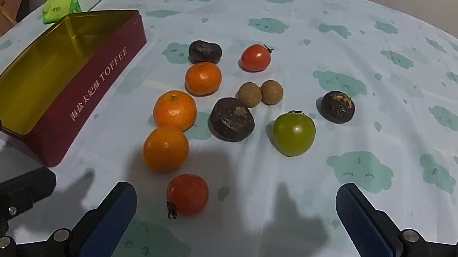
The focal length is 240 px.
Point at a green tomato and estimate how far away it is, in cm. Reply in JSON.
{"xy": [294, 129], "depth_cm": 19.2}
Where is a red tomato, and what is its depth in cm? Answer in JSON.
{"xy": [188, 190], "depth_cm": 16.1}
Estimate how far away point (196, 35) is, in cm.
33.9
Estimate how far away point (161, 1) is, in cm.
43.8
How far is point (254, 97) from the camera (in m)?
0.235
